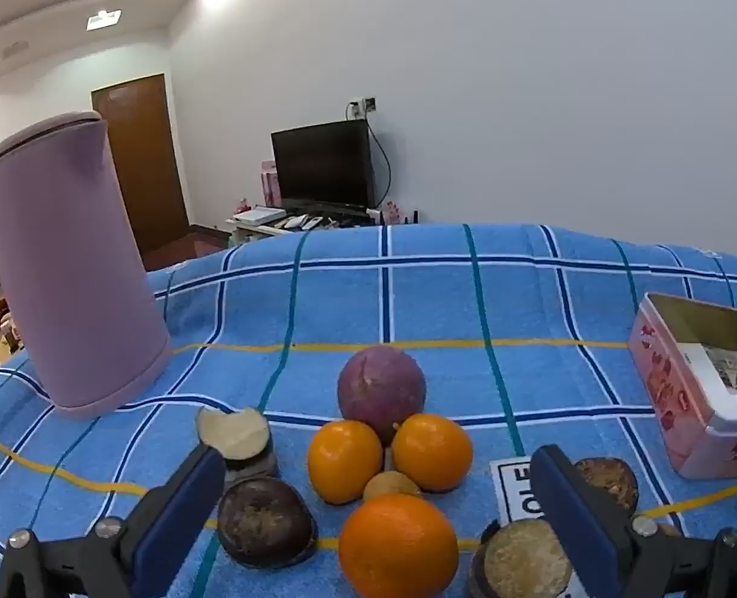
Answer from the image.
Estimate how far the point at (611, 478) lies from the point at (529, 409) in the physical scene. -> The straight-line distance between the point at (529, 409) and the point at (611, 478) is 8 centimetres.
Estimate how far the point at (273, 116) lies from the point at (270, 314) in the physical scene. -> The straight-line distance between the point at (270, 314) and the point at (273, 116) is 235 centimetres.
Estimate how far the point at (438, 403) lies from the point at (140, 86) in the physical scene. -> The straight-line distance between the point at (140, 86) and the point at (438, 403) is 464 centimetres.
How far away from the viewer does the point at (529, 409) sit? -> Along the camera's viewing axis, the point at (529, 409) is 20 centimetres out.
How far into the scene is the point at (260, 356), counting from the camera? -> The picture puts the point at (260, 356) at a depth of 28 centimetres.
